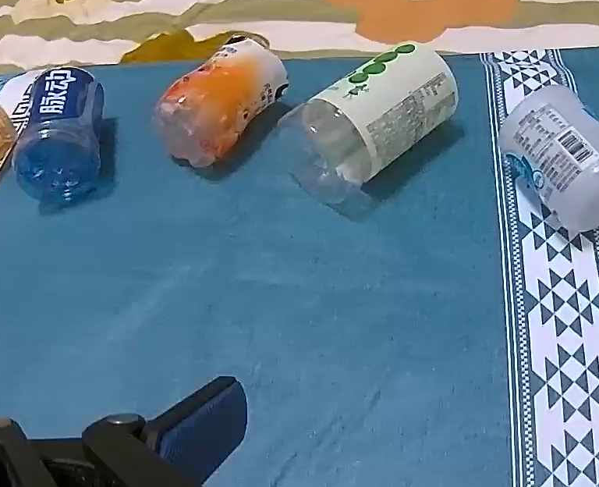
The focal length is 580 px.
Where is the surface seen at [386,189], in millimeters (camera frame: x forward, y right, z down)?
(367, 55, -35)

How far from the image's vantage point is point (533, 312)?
301mm

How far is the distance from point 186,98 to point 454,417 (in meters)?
0.250

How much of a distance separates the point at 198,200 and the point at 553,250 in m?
0.229

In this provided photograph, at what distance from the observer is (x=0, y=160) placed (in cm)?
44.9

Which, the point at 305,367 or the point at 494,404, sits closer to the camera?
the point at 494,404

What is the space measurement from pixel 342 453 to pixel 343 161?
0.170m

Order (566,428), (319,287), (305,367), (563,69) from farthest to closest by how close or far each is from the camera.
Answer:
(563,69) > (319,287) > (305,367) > (566,428)

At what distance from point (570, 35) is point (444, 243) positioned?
1.774 feet

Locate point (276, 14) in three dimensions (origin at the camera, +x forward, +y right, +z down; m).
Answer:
(0.828, -0.045, -0.340)

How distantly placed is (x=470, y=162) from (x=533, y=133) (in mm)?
63

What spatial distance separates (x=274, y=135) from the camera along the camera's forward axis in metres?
0.411

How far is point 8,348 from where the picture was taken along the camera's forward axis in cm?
34.1

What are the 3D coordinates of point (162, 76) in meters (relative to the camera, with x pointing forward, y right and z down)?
(0.479, -0.122, -0.141)

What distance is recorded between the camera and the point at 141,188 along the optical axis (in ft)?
1.316

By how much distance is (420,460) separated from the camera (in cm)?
26.6

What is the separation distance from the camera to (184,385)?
309 millimetres

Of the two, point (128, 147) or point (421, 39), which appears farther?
point (421, 39)

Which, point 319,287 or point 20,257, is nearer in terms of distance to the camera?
point 319,287

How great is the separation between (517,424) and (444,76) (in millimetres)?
216

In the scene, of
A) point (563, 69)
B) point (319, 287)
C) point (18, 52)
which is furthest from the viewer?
point (18, 52)

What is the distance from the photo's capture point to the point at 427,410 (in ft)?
0.919

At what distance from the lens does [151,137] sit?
0.432 metres
